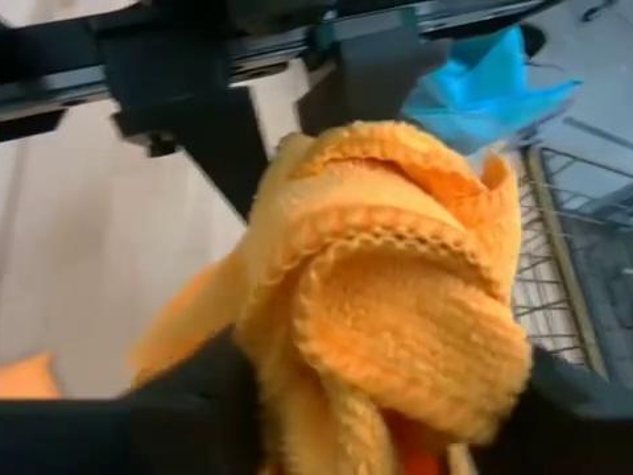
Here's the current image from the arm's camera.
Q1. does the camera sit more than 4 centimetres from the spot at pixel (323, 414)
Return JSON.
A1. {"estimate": true}

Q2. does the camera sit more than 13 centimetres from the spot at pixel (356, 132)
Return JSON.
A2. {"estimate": false}

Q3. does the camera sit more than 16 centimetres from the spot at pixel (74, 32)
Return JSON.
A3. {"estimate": false}

